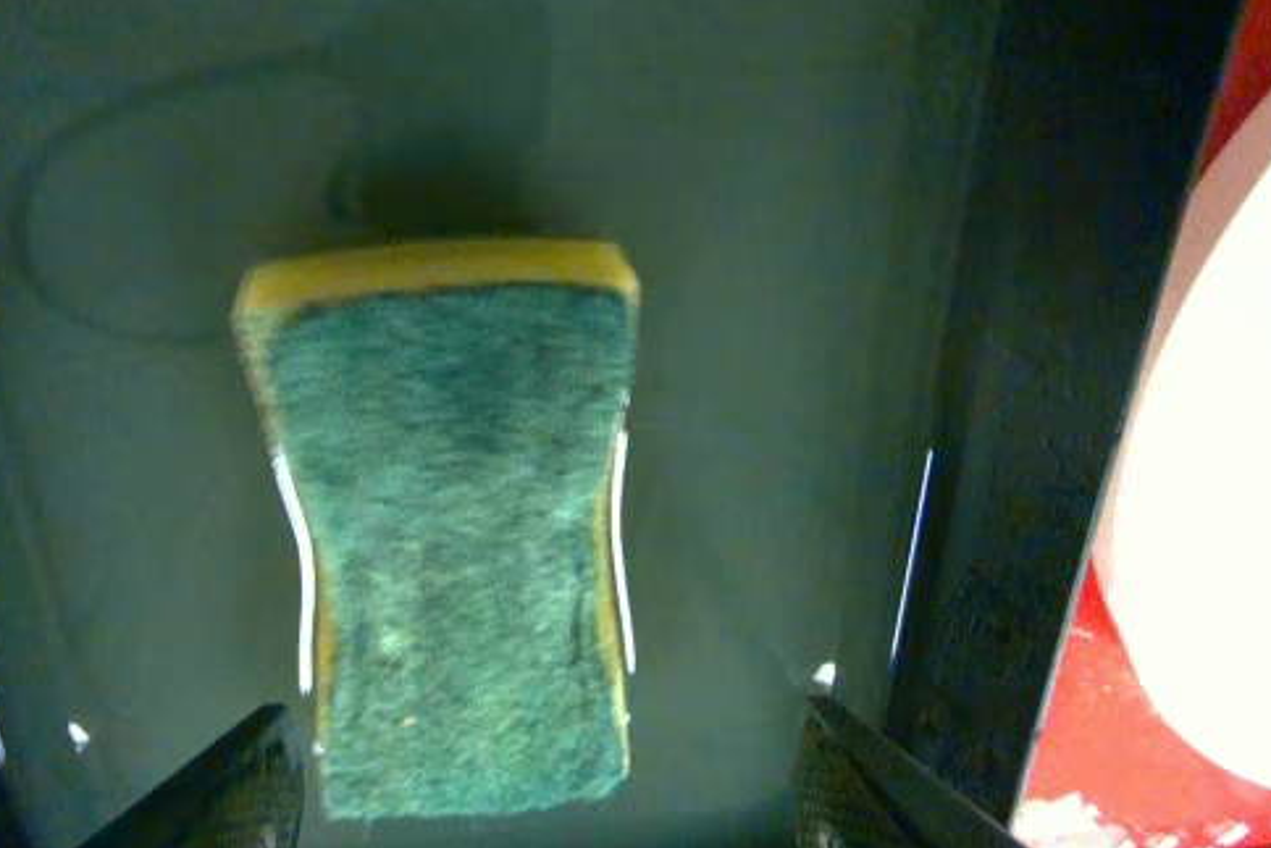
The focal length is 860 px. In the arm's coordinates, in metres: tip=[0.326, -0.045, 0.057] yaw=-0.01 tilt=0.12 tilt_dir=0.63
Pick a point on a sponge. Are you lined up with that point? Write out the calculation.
Sponge: at (437, 353)
Spot straight below the gripper: (523, 574)
Error right in the image ≈ -0.011 m
Error up in the image ≈ 0.035 m
Image right, in the arm's axes = (cos(yaw), sin(yaw)) = (cos(-0.01), sin(-0.01)) = (1.000, -0.010)
Image up, in the arm's axes = (-sin(yaw), cos(yaw)) = (0.010, 1.000)
Move = error right × image right + error up × image up = -0.011 × (1.000, -0.010) + 0.035 × (0.010, 1.000) = (-0.011, 0.035) m
Target = tip + move = (0.326, -0.045) + (-0.011, 0.035) = (0.315, -0.010) m
Length of the move = √((-0.011)² + 0.035²) = 0.037 m
Lined up (within 0.02 m)? 0.037 ≥ 0.02, so no
